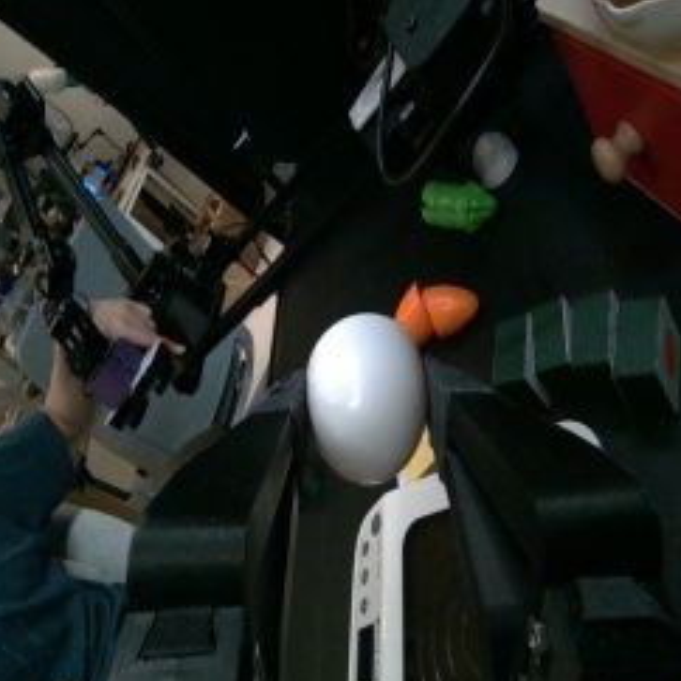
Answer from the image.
Question: Measure how far the person @ column 40, row 510 and the spot at column 195, row 66 are from each other. [m] Return JSON.
Answer: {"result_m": 0.547}

Question: How far does the table @ column 493, row 156 lie from the point of view of this shot (m)? Return JSON.
Answer: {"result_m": 0.410}

Question: If I'm looking through this camera, how far away is the pea pod @ column 451, row 206 (m)? Return JSON.
Answer: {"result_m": 0.417}

